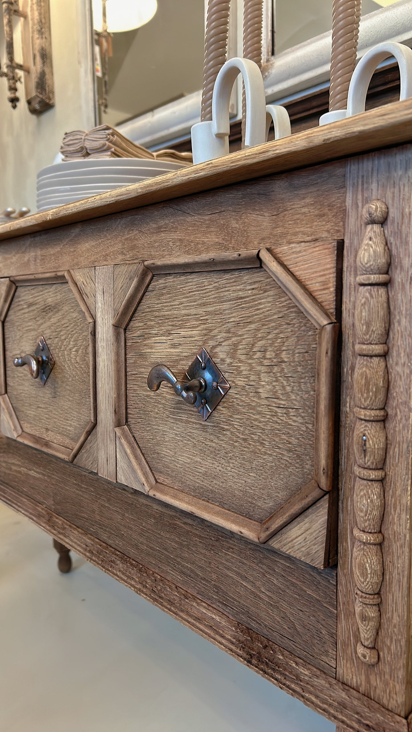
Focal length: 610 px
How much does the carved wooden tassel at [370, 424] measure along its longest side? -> 27.7 centimeters.
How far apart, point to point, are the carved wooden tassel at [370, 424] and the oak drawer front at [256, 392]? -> 8.6 centimeters.
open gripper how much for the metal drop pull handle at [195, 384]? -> 4.2 centimeters.
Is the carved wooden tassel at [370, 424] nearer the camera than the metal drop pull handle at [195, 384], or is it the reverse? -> The carved wooden tassel.
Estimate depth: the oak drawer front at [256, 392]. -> 42.1 centimeters.
